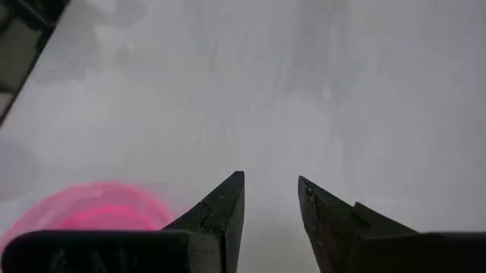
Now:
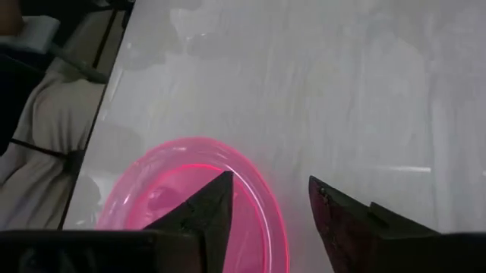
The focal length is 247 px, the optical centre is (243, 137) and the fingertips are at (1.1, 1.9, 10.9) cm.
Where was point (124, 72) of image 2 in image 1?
[35, 86]
